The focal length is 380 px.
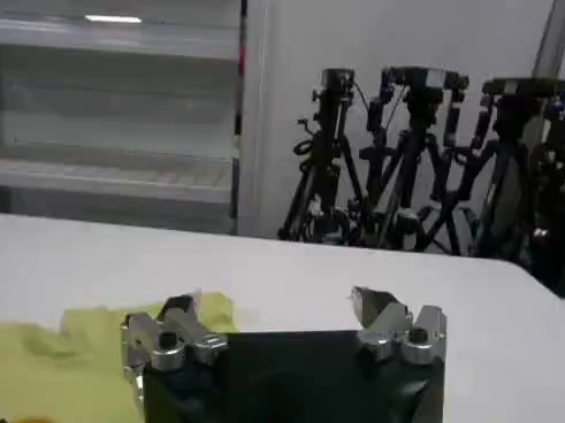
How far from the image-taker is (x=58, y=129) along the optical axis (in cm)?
133.1

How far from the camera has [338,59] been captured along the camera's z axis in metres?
1.419

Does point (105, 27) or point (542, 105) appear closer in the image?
point (542, 105)

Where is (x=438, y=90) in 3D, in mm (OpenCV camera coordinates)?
(439, -340, 1086)

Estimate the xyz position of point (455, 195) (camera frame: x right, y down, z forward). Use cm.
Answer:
(57.0, -5.1, 127.5)

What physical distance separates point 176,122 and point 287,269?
3.309 feet

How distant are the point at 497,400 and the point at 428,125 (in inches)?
37.20

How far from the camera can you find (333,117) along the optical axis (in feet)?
3.462

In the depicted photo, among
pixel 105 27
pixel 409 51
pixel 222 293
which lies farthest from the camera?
pixel 409 51

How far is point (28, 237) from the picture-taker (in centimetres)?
49.5

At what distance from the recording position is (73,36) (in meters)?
0.901

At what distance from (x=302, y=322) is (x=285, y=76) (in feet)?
3.979

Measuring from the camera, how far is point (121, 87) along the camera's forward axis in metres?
1.292

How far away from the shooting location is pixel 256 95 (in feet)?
4.444

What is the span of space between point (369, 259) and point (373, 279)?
0.183 ft

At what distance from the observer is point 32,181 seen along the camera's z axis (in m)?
1.019

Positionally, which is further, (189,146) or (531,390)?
(189,146)

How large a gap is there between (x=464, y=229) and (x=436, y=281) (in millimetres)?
1003

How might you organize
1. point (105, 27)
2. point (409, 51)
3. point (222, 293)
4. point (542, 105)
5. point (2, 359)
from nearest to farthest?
point (2, 359), point (222, 293), point (542, 105), point (105, 27), point (409, 51)

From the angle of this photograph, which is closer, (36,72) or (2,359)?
(2,359)

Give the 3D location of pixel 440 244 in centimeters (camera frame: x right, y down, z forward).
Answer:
(54.7, 11.4, 133.5)

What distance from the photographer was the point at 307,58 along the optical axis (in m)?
1.409

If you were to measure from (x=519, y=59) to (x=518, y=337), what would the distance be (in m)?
1.439
